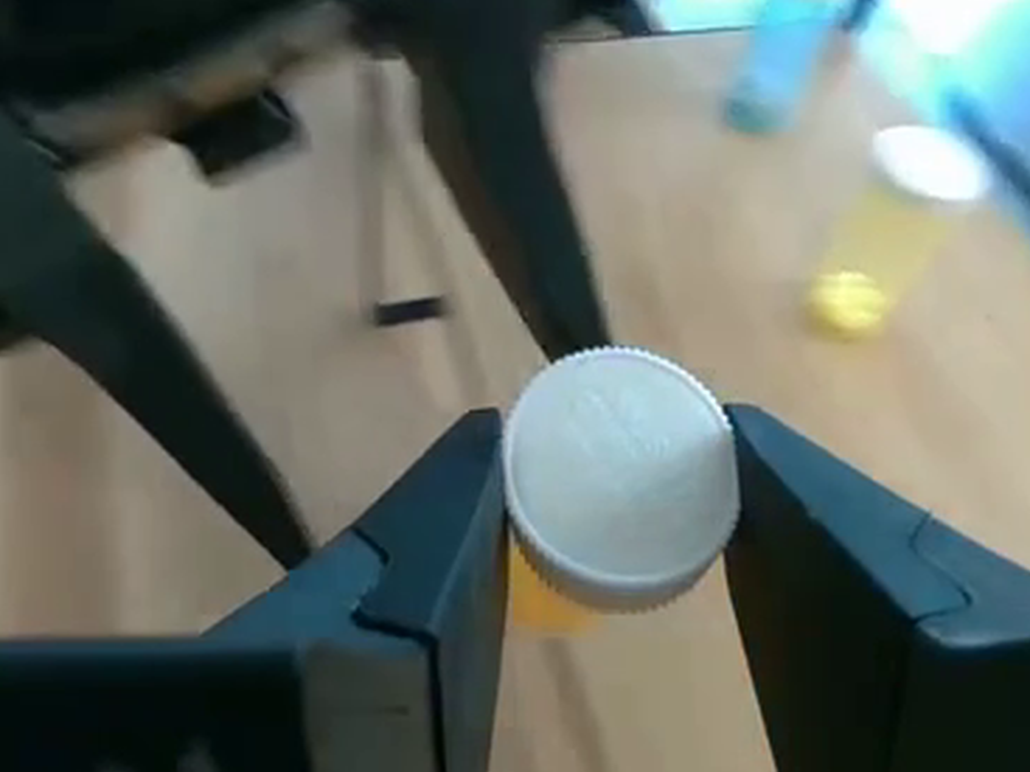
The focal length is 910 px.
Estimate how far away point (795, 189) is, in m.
0.311
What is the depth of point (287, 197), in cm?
47.6
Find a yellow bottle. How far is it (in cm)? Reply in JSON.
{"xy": [927, 167], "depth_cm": 22.9}
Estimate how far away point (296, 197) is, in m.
0.477
